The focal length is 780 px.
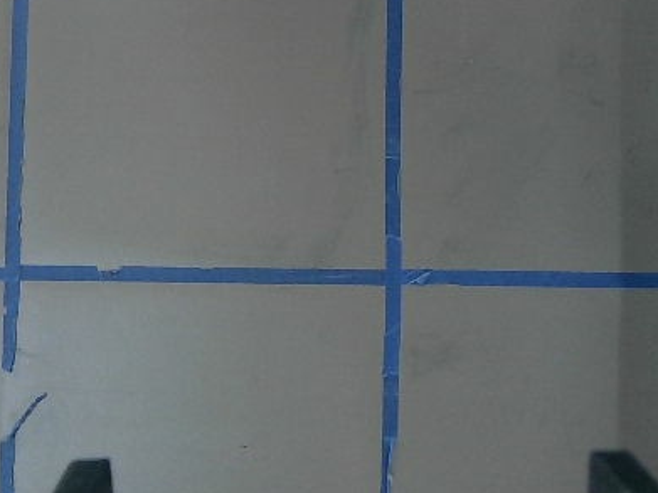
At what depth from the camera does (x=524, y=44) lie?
502 millimetres

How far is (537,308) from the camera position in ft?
1.682

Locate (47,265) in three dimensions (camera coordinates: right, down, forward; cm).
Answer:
(-18.2, 1.2, 50.0)

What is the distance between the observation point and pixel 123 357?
19.90 inches

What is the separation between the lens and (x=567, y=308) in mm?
513

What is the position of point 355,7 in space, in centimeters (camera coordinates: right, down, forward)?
(1.8, -15.5, 49.7)

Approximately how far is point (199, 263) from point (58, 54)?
16.5cm

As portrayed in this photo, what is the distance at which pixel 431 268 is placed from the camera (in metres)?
0.509

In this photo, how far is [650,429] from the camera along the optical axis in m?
0.520

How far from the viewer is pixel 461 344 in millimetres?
512

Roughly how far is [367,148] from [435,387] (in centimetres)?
16.0

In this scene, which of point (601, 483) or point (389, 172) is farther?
point (389, 172)

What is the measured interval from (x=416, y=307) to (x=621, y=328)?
0.133m

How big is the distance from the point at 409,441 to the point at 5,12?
38.3 centimetres

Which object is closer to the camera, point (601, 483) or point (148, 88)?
point (601, 483)

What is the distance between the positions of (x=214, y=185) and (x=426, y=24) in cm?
17.3

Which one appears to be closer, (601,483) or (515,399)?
(601,483)

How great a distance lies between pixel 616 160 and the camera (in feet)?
1.669

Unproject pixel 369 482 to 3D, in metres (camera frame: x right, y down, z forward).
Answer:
(0.026, 0.151, 0.516)

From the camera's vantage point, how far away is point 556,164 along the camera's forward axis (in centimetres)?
50.8

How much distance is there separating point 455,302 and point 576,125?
0.139m
